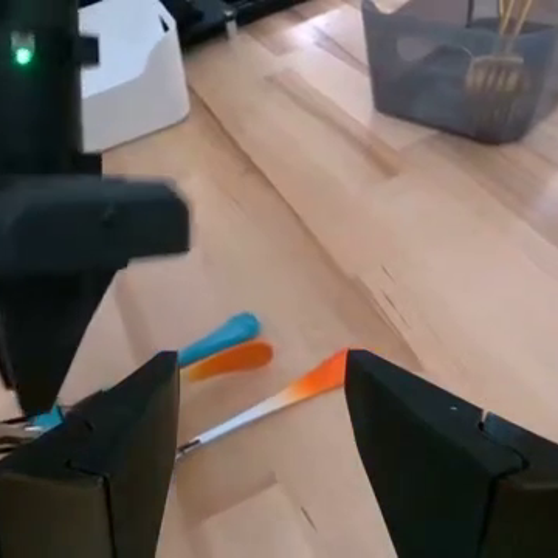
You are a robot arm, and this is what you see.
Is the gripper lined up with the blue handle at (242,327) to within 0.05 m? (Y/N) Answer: N.
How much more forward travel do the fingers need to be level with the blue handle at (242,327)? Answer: 16.9 cm or so.
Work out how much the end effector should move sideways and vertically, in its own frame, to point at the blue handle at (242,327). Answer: It's 0.1 cm to the right and 7.2 cm down in the gripper's frame.
